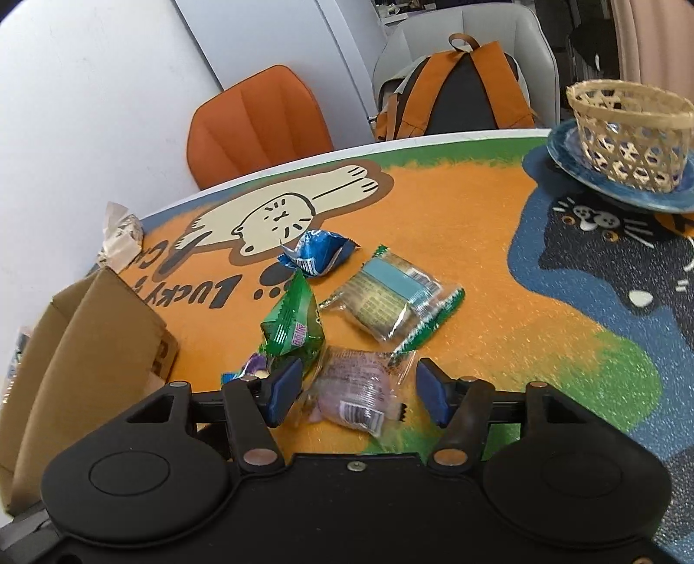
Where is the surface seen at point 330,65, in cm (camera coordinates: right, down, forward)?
(-7.9, -67.9, 83.0)

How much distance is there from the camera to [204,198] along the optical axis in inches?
20.86

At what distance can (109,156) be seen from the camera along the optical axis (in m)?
0.667

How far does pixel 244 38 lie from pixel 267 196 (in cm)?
83.3

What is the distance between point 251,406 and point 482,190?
0.815 ft

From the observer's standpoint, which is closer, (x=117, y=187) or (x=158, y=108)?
(x=117, y=187)

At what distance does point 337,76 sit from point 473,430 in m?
1.048

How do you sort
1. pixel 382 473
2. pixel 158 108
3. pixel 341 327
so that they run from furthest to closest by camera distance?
pixel 158 108 → pixel 341 327 → pixel 382 473

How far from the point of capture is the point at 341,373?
15.6 cm

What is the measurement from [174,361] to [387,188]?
0.257 metres

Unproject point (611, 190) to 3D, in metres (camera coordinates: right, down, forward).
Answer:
(0.169, -0.064, 0.158)

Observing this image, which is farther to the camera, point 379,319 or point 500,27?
point 500,27

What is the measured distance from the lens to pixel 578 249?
17.7cm

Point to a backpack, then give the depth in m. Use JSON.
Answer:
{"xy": [456, 91], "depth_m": 0.528}

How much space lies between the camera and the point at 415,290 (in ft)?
0.586

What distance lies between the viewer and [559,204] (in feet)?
0.687

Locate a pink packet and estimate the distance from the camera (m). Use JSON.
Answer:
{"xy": [356, 391], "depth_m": 0.148}

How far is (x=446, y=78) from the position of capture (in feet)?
1.774

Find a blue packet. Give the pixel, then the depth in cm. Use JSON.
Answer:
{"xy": [317, 254], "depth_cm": 22.9}

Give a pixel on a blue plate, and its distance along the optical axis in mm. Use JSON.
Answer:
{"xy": [573, 165], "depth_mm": 188}

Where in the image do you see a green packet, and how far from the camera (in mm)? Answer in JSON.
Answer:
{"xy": [295, 330], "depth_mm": 162}

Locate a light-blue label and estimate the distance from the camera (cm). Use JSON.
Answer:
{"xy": [402, 281], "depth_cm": 18.6}

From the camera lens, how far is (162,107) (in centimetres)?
79.2
